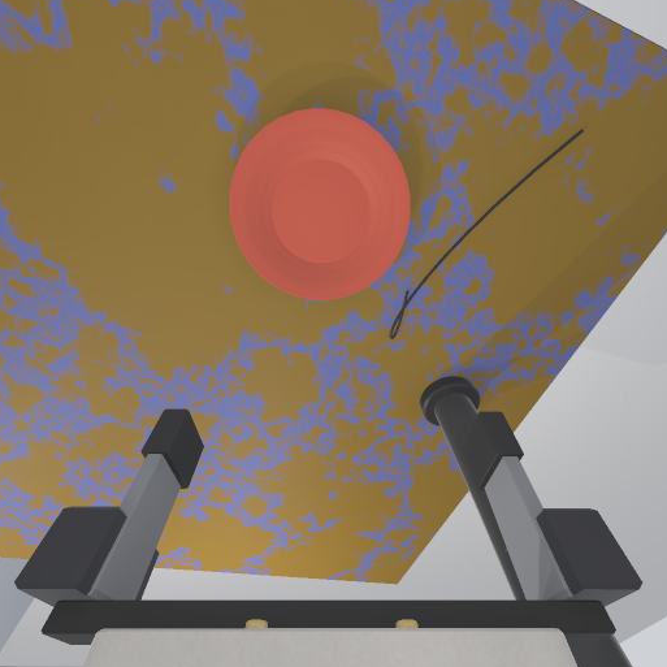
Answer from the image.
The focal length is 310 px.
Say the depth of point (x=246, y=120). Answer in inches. 11.9 inches.
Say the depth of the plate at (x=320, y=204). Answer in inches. 13.4 inches.
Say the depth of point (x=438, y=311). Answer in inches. 16.4 inches.
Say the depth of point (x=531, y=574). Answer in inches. 3.4 inches.
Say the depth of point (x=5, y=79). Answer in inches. 11.1 inches.
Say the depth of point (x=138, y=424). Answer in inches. 19.3 inches.
